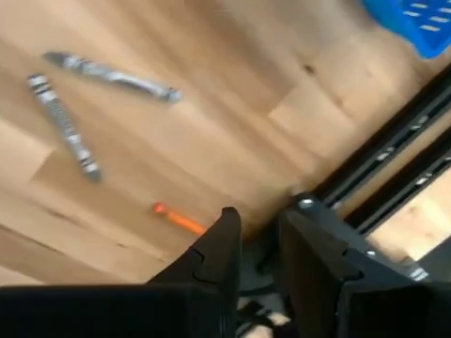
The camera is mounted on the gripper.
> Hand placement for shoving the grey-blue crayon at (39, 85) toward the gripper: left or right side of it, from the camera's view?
left
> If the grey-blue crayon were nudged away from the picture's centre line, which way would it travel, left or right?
left
